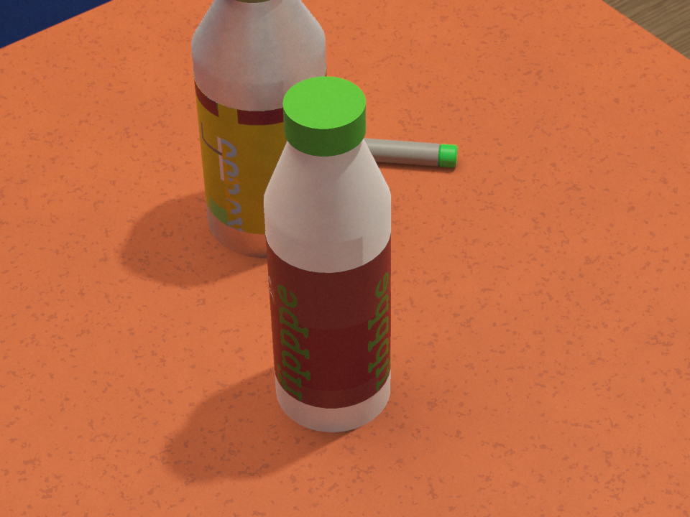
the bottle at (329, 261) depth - 26.0 in
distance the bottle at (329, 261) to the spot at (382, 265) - 1.0 in
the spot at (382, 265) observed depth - 26.6 in
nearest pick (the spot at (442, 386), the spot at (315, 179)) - the spot at (315, 179)
